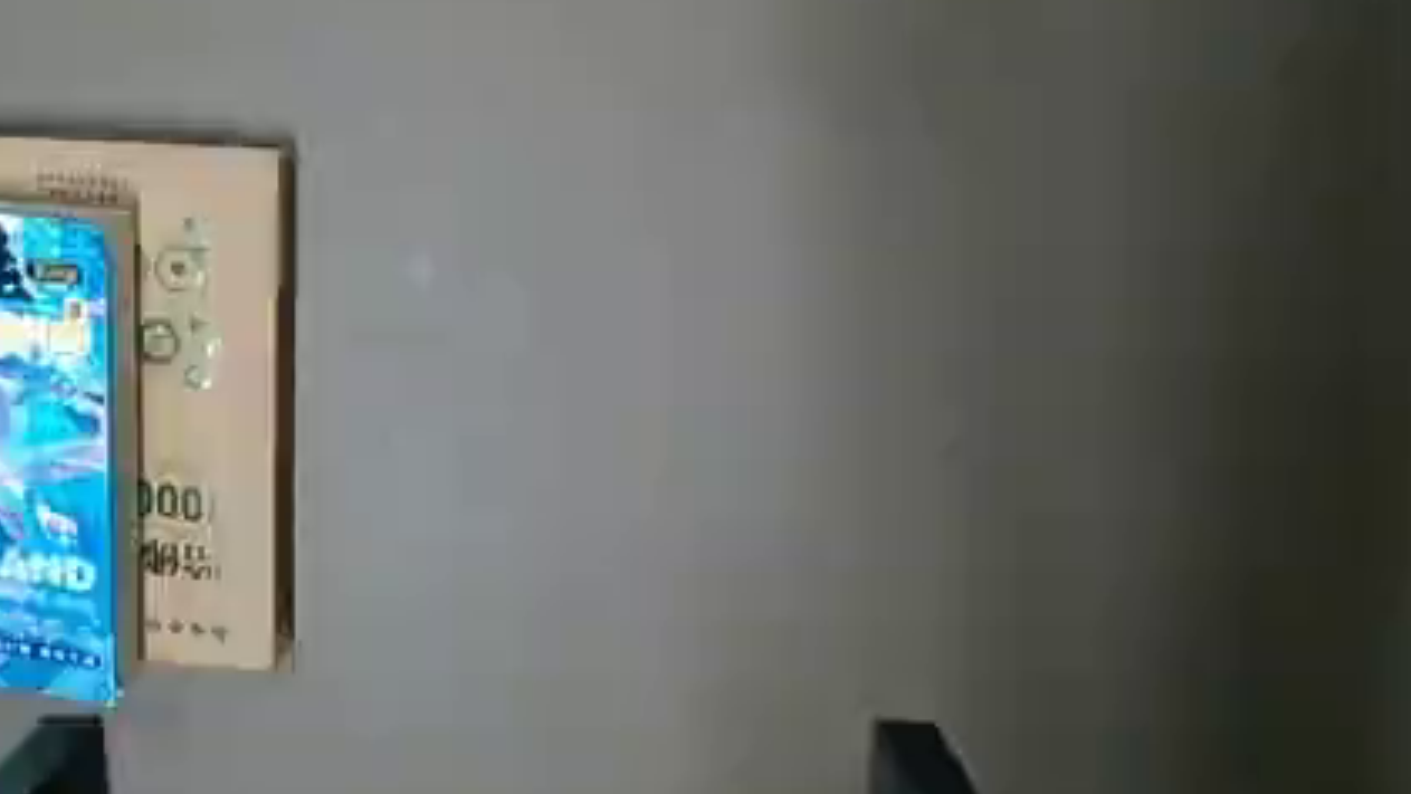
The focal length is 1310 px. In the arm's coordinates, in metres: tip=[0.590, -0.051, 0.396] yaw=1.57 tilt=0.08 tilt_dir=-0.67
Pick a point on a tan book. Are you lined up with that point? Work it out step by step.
Tan book: at (206, 199)
Spot straight below the gripper: (610, 257)
Error right in the picture ≈ -0.165 m
Error up in the picture ≈ 0.025 m
Picture right, in the arm's axes = (cos(yaw), sin(yaw)) = (cos(1.57), sin(1.57)) = (0.001, 1.000)
Picture up, in the arm's axes = (-sin(yaw), cos(yaw)) = (-1.000, 0.001)
Move = error right * picture right + error up * picture up = -0.165 * (0.001, 1.000) + 0.025 * (-1.000, 0.001) = (-0.025, -0.165) m
Goal = tip + move = (0.590, -0.051) + (-0.025, -0.165) = (0.565, -0.216) m
Length of the move = sqrt((-0.025)^2 + (-0.165)^2) = 0.167 m
Lined up (within 0.02 m)? 0.167 >= 0.02, so no
